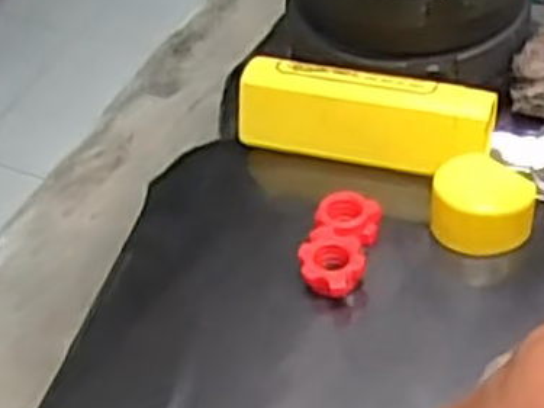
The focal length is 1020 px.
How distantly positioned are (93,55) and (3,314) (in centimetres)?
94.3

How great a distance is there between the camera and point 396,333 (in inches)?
24.55

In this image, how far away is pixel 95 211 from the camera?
151.9 cm

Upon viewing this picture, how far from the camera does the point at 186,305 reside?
0.683m

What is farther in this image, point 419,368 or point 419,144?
point 419,144

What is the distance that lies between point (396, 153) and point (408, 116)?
0.031m

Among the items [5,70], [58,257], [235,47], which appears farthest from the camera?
[5,70]

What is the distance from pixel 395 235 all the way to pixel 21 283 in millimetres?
860

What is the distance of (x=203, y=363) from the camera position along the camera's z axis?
616 mm

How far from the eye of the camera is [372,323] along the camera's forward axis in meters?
0.628

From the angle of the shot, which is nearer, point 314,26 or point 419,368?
point 419,368

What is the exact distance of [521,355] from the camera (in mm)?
392

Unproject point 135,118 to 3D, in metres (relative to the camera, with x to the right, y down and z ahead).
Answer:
(-0.220, -0.138, 1.649)

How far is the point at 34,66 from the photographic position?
218.1 centimetres

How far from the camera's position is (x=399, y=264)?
66.9 centimetres

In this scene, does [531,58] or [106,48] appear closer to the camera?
[531,58]

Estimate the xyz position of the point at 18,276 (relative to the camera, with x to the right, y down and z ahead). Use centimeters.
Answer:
(-35.8, 10.2, 145.4)

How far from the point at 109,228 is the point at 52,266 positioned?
0.099 meters

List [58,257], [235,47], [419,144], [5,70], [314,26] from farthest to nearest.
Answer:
[5,70], [235,47], [58,257], [314,26], [419,144]

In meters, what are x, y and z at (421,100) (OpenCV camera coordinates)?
(0.102, -0.071, 0.695)

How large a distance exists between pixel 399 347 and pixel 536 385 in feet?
0.782

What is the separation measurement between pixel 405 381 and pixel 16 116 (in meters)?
1.725

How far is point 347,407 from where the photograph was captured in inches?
23.30
